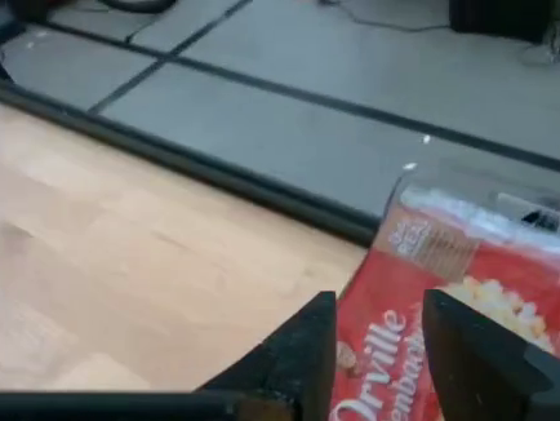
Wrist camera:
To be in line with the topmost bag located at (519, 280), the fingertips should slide 0.065 meters to the right.
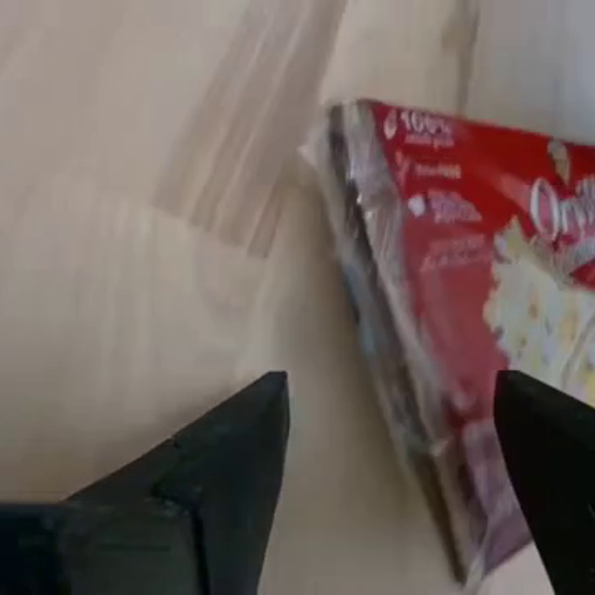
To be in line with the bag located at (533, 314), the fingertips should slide 0.043 meters to the right.
